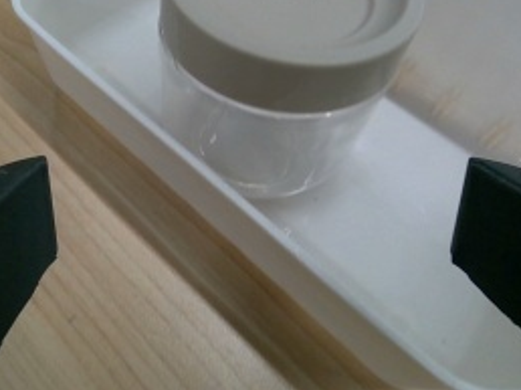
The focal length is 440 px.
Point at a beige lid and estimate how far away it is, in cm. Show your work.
Pixel: (293, 3)
Edge pixels: (163, 4), (421, 16)
Size in pixels = √((421 − 163)² + (16 − 4)²) = 258 px
True size ≈ 7.3 cm
Depth = focal length × true size / size in pixels = 440 × 7.3 / 258 = 12.4 cm
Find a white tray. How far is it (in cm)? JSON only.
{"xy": [515, 93], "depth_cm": 18.9}
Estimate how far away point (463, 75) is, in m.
0.20
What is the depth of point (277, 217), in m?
0.18
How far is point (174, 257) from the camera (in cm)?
17.4
